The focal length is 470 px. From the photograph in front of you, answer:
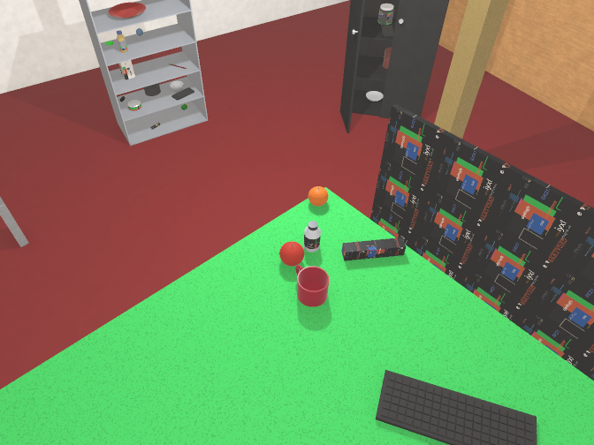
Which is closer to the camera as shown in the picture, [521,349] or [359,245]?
[521,349]

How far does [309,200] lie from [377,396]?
692mm

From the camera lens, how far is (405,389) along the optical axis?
1.178m

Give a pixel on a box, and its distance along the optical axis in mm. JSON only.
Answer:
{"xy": [373, 249], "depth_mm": 1454}

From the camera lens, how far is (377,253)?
4.826 ft

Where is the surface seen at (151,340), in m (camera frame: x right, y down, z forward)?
(-0.404, 0.328, 1.269)

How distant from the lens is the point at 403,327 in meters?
1.319

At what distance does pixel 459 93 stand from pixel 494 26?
0.325 metres

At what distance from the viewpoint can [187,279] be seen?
55.65 inches

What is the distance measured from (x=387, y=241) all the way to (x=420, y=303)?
21.6 cm

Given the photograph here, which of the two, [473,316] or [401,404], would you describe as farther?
[473,316]

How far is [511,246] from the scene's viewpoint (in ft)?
5.372

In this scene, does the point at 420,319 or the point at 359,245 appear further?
the point at 359,245

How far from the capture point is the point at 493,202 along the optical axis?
1.601m

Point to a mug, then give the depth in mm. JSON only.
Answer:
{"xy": [313, 282], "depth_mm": 1410}

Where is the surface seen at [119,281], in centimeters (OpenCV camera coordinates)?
(-88.8, 29.5, 228.0)

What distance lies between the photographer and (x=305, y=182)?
9.197 feet

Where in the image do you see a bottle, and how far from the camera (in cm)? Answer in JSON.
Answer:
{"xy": [312, 237], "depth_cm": 144.5}

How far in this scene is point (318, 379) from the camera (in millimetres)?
1207

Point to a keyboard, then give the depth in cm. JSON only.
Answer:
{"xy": [451, 414], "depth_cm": 114.2}

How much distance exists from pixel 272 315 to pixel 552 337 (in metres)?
1.045
